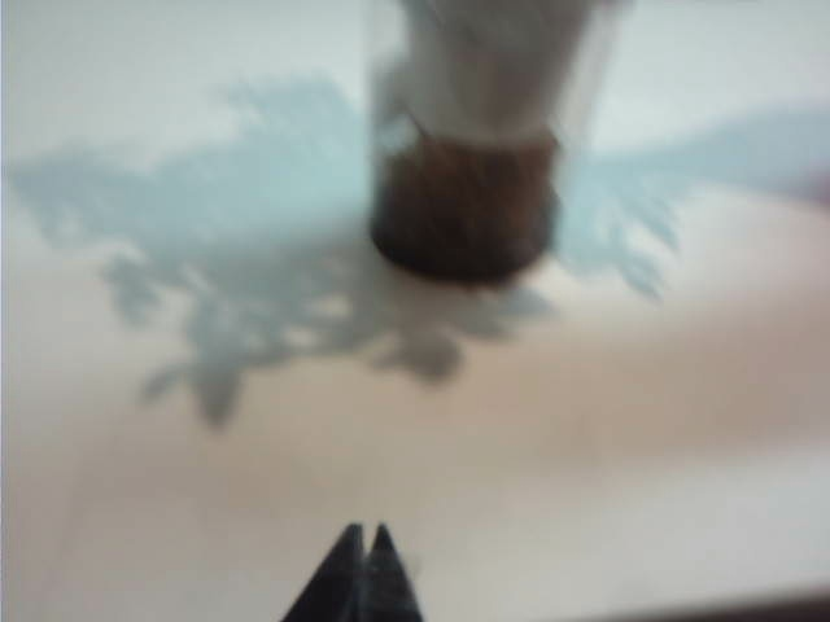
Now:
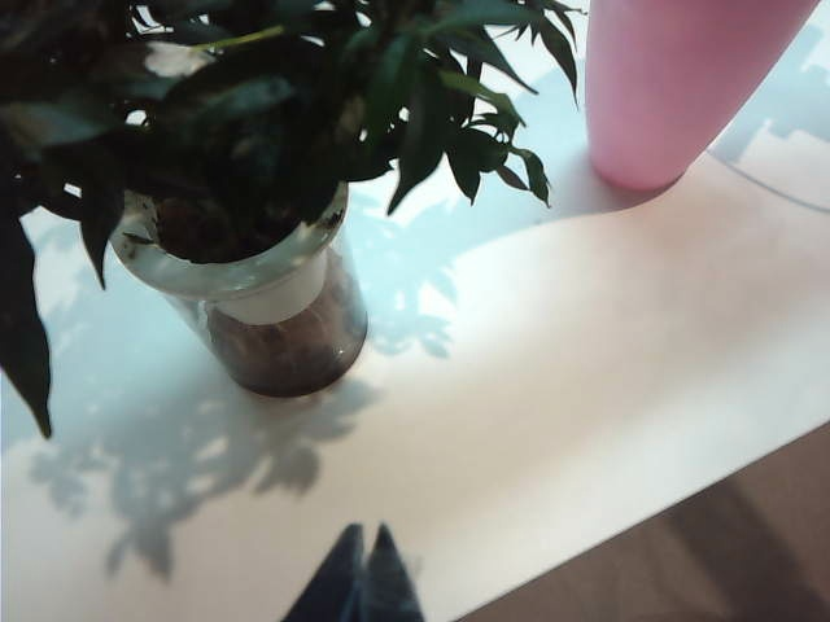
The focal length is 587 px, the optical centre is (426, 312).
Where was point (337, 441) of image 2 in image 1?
[491, 344]
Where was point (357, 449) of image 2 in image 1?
[515, 359]
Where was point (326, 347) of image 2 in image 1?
[516, 211]
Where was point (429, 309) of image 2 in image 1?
[640, 246]
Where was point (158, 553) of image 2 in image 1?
[218, 397]
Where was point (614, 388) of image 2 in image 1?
out of view
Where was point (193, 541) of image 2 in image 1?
[269, 396]
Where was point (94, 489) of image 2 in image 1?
[169, 306]
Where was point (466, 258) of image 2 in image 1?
[692, 208]
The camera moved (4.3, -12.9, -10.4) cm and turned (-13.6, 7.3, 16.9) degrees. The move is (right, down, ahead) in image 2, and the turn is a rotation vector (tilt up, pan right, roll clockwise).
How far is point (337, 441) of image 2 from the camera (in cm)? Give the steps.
Match in image 1: (491, 344)
Lens distortion: small
Corrected for the turn = (491, 344) rotated by (13.6, -7.3, -16.9) degrees = (403, 196)
Parallax in y = 196 − 441 = -245 px
Pixels from centre = 196 − 312 = -116 px
Depth = (focal length × move down − pixels from centre × move ahead) ÷ parallax = (587 × (-12.9) − (-116) × (-10.4)) ÷ (-245) = (-7572.3 − 1206.4) ÷ (-245) = -8778.7 ÷ (-245) = 35.8 cm
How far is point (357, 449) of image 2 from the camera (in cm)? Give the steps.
Match in image 1: (515, 359)
Lens distortion: small
Corrected for the turn = (515, 359) rotated by (13.6, -7.3, -16.9) degrees = (430, 204)
Parallax in y = 204 − 449 = -245 px
Pixels from centre = 204 − 312 = -108 px
Depth = (focal length × move down − pixels from centre × move ahead) ÷ parallax = (587 × (-12.9) − (-108) × (-10.4)) ÷ (-245) = (-7572.3 − 1123.2) ÷ (-245) = -8695.5 ÷ (-245) = 35.5 cm
